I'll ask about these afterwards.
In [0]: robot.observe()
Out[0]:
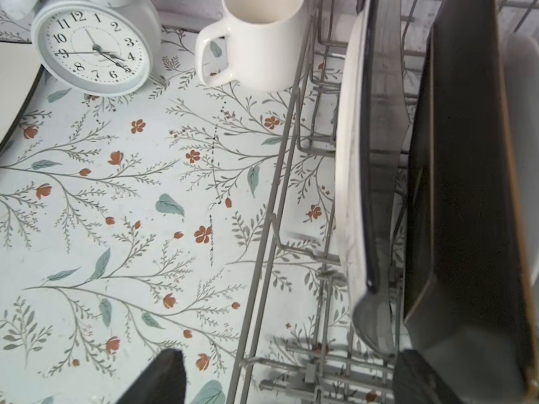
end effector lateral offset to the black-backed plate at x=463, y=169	right: 6.6 cm
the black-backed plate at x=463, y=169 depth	12.9 cm
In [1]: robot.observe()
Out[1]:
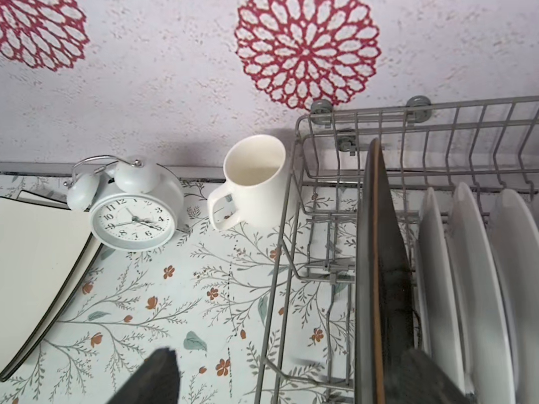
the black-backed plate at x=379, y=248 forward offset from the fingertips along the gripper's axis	9.6 cm
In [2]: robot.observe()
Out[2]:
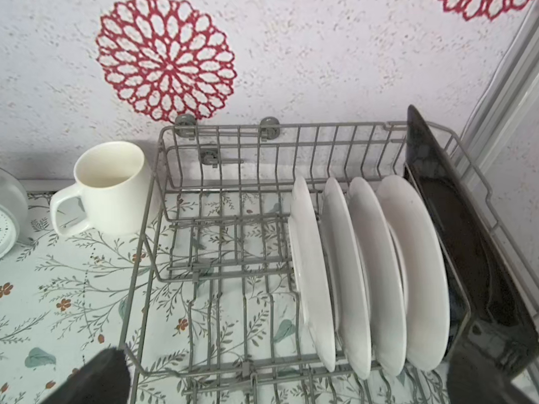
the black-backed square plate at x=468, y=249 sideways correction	right: 13.3 cm
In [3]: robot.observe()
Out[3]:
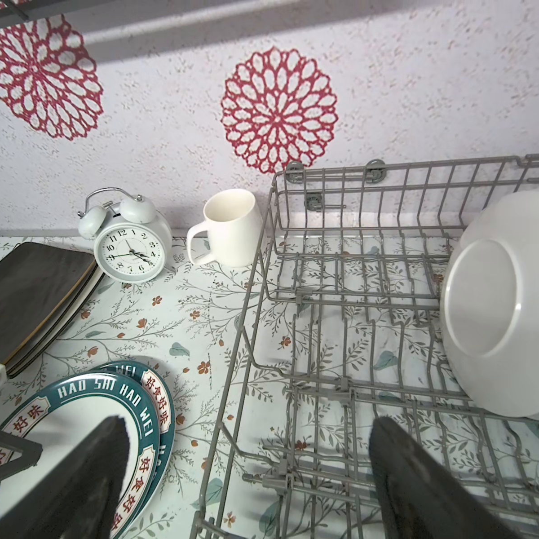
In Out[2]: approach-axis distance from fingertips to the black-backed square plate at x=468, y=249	14.5 cm
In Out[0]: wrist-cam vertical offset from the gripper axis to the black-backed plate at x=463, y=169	up: 3.3 cm
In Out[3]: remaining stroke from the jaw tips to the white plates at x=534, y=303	12.1 cm
